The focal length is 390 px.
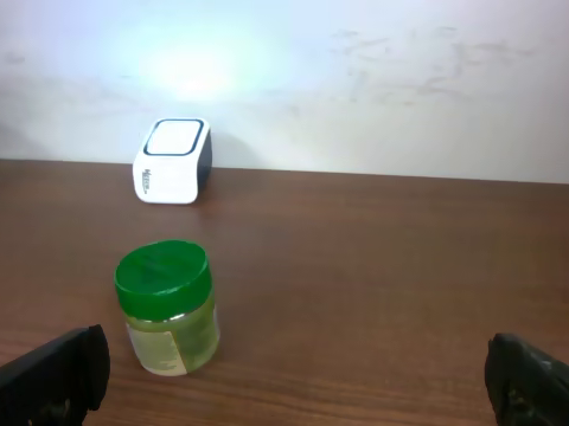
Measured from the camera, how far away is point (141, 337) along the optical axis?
26.8 centimetres

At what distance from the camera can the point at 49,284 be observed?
39.3cm

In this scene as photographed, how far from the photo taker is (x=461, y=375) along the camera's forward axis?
288 millimetres

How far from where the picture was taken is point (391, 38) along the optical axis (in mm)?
528

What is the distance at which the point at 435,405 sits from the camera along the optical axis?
26.7 cm

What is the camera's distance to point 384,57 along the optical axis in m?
0.541

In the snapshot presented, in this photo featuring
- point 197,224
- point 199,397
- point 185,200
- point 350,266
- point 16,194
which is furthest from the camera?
point 16,194

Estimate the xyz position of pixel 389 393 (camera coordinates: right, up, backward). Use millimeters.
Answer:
(76, -130, -276)

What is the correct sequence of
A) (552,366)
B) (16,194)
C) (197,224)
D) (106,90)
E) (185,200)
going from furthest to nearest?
(106,90) → (16,194) → (185,200) → (197,224) → (552,366)

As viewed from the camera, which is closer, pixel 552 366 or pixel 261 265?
pixel 552 366

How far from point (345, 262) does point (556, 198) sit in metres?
0.351

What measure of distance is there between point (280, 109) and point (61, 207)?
0.349 metres

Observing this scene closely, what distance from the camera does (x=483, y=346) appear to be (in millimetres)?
313

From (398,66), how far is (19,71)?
61.0cm

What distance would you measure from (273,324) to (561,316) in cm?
25.7

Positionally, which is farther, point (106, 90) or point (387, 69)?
point (106, 90)

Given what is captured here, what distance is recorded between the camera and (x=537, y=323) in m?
0.332

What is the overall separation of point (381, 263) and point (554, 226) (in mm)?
244

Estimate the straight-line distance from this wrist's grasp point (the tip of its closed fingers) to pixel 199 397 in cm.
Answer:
21.7

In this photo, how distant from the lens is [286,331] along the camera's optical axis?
1.085 ft

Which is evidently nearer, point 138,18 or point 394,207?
point 394,207

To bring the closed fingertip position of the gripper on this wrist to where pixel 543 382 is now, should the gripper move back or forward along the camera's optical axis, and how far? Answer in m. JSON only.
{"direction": "back", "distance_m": 0.022}

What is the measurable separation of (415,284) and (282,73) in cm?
36.4

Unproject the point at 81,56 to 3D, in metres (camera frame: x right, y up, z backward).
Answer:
(-0.322, 0.249, -0.606)

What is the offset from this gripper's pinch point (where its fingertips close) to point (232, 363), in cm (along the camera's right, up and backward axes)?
(-4.1, -8.4, -20.7)

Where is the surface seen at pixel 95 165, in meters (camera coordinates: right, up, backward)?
(-0.336, 0.086, -0.683)

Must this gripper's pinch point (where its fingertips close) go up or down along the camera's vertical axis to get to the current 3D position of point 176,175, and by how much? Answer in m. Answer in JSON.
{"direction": "up", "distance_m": 0.085}
